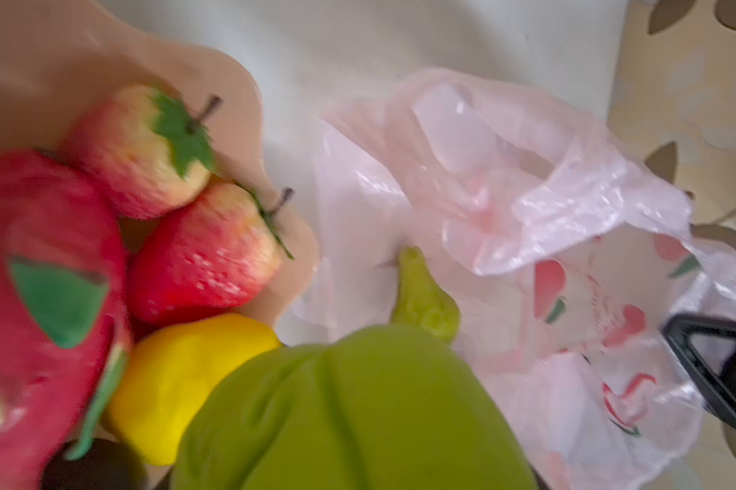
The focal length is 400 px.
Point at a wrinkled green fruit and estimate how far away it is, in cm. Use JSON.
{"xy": [351, 476], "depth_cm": 6.1}
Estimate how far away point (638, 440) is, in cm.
26.9
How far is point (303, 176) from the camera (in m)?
0.299
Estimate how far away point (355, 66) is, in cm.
31.7
